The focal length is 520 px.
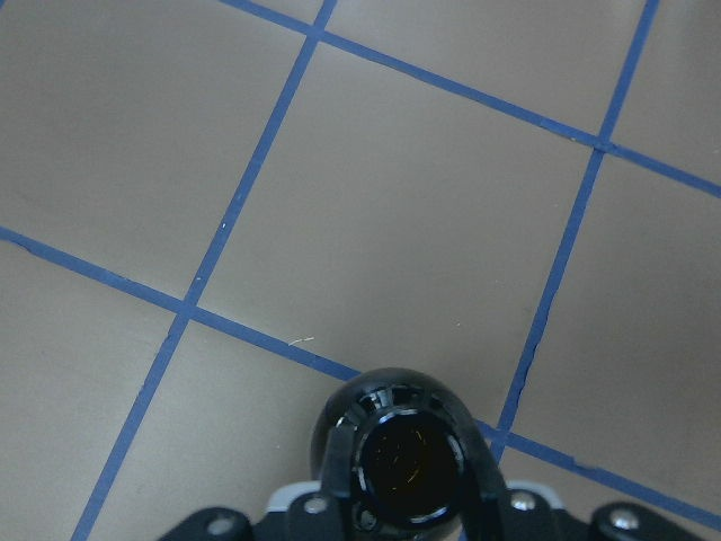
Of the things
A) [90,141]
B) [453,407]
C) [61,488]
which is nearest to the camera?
[453,407]

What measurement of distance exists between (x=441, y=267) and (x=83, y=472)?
0.286 metres

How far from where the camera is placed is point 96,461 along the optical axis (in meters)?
0.354

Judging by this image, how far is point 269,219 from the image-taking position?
389 millimetres

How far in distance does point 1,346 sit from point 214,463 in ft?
0.562

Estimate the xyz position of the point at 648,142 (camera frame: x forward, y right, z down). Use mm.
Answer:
(413, 225, -101)

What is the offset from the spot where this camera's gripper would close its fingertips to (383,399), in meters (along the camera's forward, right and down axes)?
(0.020, -0.006, -0.013)

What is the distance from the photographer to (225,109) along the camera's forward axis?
402mm

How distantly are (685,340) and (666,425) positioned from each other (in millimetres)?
64

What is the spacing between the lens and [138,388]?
0.363 m

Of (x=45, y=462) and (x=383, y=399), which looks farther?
(x=45, y=462)

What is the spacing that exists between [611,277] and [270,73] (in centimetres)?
30.5

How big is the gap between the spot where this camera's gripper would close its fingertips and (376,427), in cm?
1.2

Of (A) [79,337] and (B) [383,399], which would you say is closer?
(B) [383,399]

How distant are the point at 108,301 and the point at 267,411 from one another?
0.139 m

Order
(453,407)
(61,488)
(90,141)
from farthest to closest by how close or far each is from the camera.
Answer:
(90,141) → (61,488) → (453,407)

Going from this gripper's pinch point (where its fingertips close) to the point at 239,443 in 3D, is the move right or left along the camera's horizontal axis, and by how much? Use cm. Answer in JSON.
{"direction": "left", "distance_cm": 9.9}

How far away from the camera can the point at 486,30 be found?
1.391 feet

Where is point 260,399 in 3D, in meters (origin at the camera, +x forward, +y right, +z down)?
(0.366, -0.073, 0.091)

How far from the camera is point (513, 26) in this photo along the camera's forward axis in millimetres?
426

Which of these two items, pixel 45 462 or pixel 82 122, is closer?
pixel 45 462

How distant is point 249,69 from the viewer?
40.9cm

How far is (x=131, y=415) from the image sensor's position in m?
0.360

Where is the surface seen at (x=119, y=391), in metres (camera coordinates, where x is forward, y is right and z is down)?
(0.362, -0.171, 0.085)

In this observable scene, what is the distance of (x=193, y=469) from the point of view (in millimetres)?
355

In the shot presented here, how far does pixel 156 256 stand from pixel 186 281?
29 mm

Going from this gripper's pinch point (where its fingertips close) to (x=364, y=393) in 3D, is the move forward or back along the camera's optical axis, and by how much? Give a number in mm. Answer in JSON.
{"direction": "forward", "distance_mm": 28}
